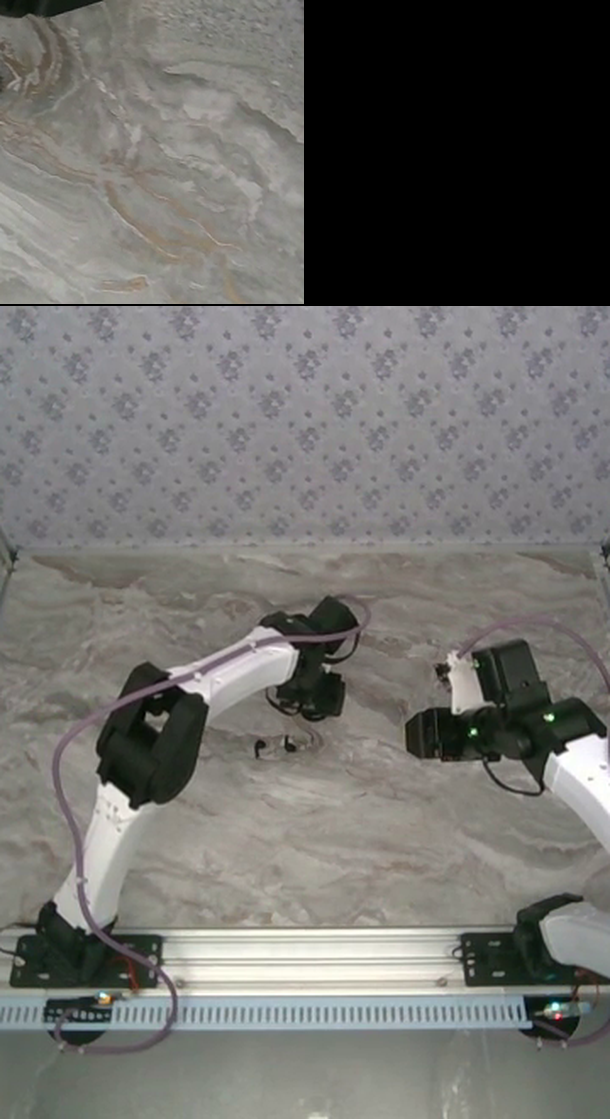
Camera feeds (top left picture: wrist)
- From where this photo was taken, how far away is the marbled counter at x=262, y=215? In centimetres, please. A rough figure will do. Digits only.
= 23
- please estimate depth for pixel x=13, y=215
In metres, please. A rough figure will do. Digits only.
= 0.28
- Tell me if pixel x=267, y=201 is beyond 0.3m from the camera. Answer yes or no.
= no
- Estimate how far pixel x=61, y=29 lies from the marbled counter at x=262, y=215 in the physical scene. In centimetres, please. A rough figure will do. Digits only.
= 14
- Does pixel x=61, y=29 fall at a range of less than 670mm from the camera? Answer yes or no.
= yes
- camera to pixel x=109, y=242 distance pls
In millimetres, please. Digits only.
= 261
